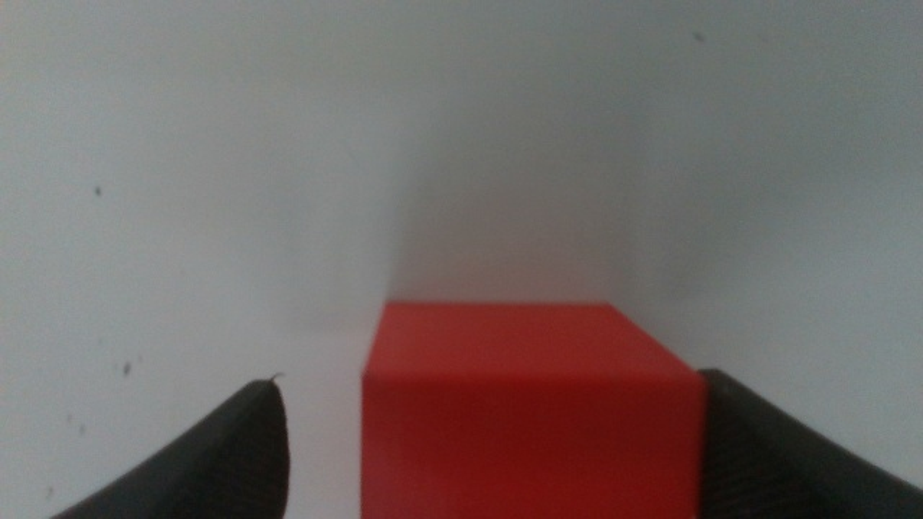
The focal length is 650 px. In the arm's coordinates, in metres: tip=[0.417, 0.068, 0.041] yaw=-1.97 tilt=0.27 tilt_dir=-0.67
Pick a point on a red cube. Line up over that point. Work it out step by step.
Red cube: pixel (527, 411)
Where the gripper would land: (489, 419)
Error right in the image ~ 0.005 m
Error up in the image ~ 0.006 m
Image right, in the arm's axes = (cos(yaw), sin(yaw)) = (cos(-1.97), sin(-1.97)) = (-0.389, -0.921)
Image up, in the arm's axes = (-sin(yaw), cos(yaw)) = (0.921, -0.389)
Move = error right * image right + error up * image up = 0.005 * (-0.389, -0.921) + 0.006 * (0.921, -0.389) = (0.004, -0.007) m
Goal = tip + move = (0.417, 0.068) + (0.004, -0.007) = (0.421, 0.061) m
Length of the move = sqrt(0.004**2 + (-0.007)**2) = 0.008 m
Lined up to begin with (within 0.02 m)? 0.008 < 0.02, so yes
